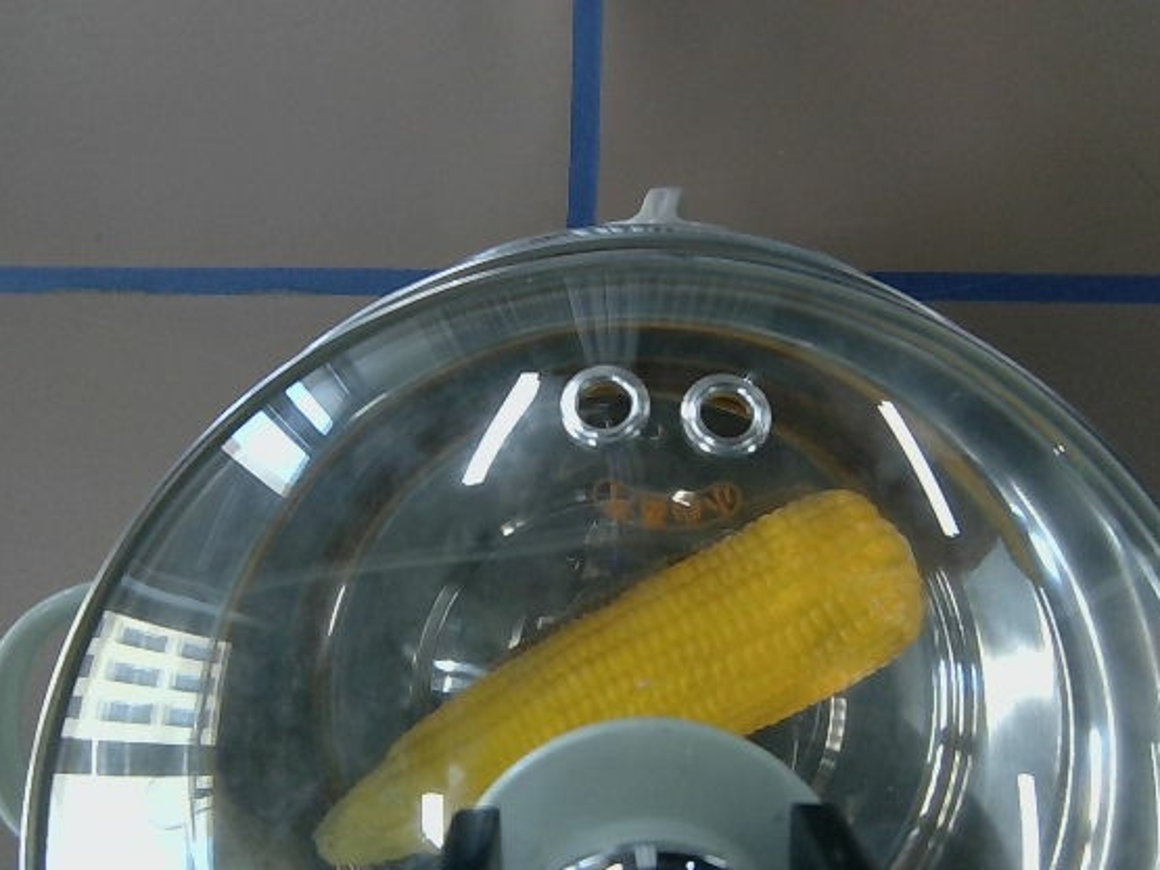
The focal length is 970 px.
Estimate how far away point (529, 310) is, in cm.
21.4
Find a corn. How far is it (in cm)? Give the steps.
Location: (805, 601)
Edge pixels: (318, 845), (907, 550)
Span in pixels = √((907 − 318)² + (845 − 550)²) = 659 px
True span ≈ 17.0 cm
Distance = focal length × true span ÷ span in pixels = 970 × 17.0 ÷ 659 = 25.0 cm
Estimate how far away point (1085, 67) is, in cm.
33.5
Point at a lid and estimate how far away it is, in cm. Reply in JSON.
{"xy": [540, 427], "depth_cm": 24.9}
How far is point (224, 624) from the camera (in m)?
0.221
